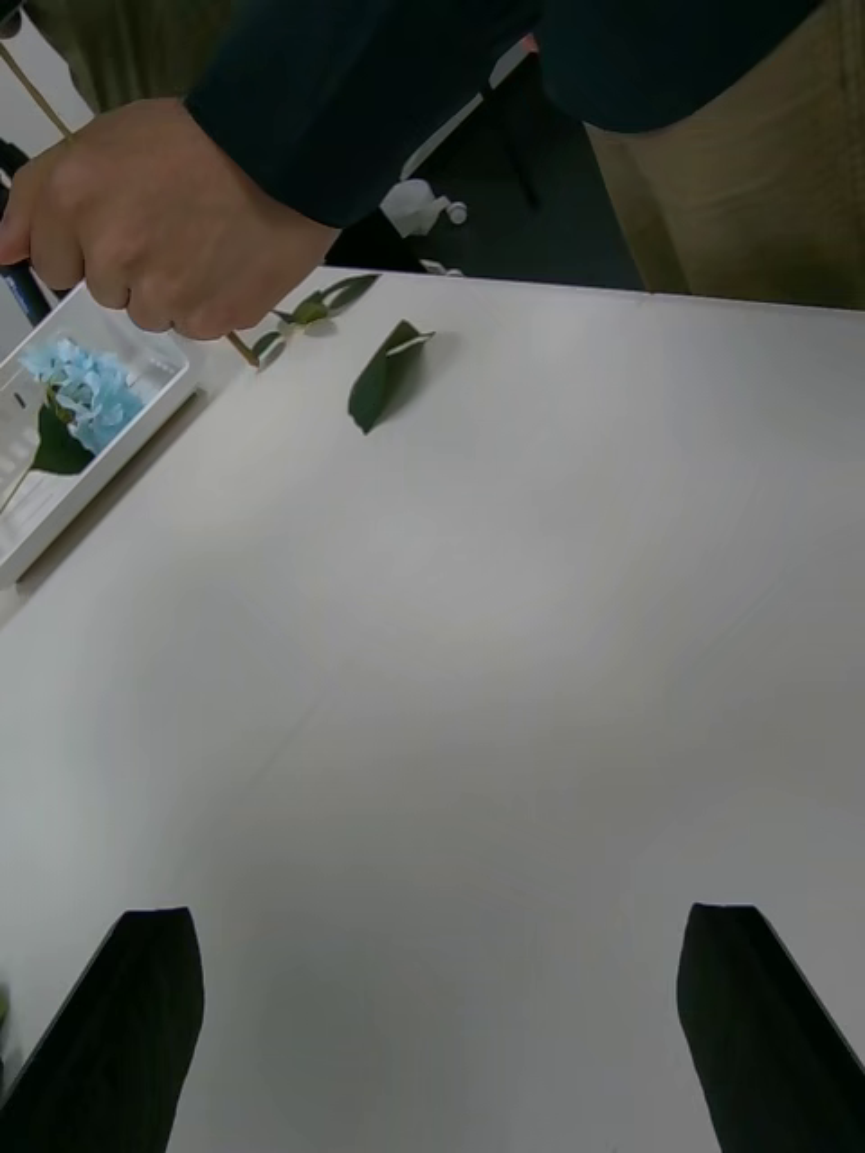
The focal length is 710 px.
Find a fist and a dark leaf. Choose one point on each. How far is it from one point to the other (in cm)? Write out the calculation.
Fist: pixel (148, 209), depth ≈ 30.8 cm
Dark leaf: pixel (343, 294), depth ≈ 75.7 cm
Offset across the image ≈ 14.7 cm
Depth offset = 75.7 - 30.8 = 44.9 cm
Distance = √(offset across the image² + depth offset²) = √(14.7² + 44.9²) = 47.2 cm
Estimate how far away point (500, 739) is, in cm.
37.1
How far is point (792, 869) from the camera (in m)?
0.274
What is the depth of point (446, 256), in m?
2.320
